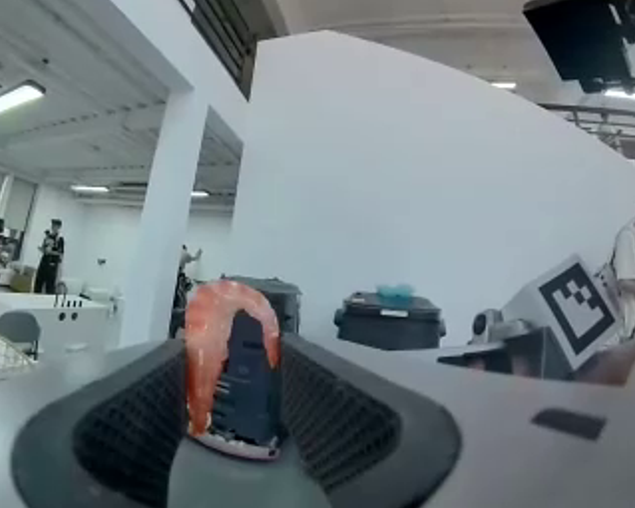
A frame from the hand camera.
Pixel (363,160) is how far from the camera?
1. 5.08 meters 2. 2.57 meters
2
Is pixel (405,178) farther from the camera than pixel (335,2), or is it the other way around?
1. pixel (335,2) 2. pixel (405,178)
1
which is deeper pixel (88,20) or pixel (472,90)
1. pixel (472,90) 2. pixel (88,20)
1
